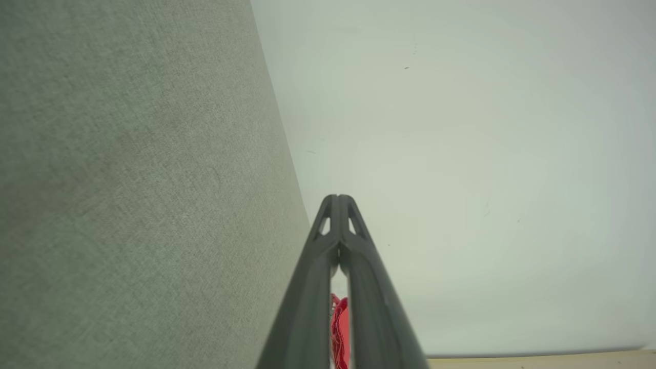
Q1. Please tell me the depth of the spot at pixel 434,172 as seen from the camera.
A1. ~67.2 centimetres.

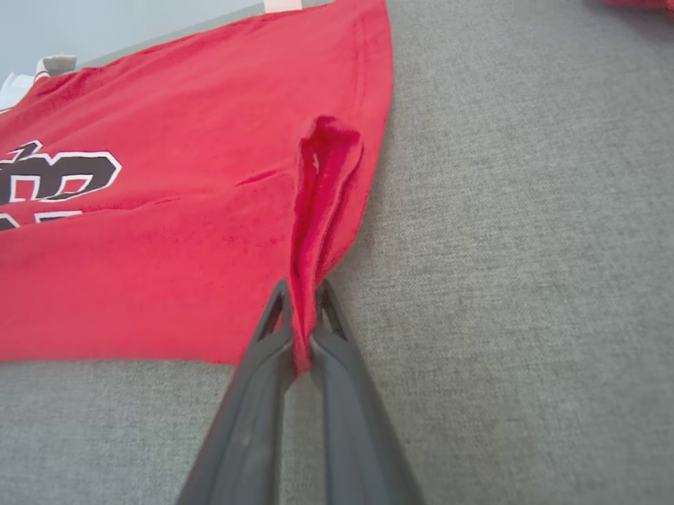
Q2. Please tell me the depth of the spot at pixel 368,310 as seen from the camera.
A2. ~12.0 centimetres.

